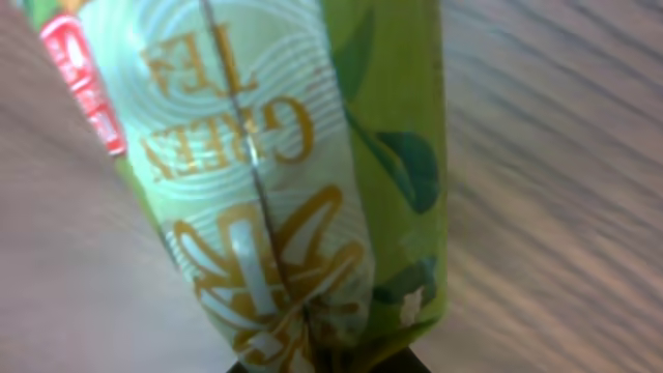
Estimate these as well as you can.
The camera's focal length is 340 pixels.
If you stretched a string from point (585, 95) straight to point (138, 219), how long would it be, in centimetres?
15.5 cm
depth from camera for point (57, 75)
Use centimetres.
11.1 cm
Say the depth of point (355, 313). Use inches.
2.7 in
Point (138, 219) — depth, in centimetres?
12.6 cm
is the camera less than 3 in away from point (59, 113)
no
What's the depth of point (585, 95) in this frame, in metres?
0.097 m
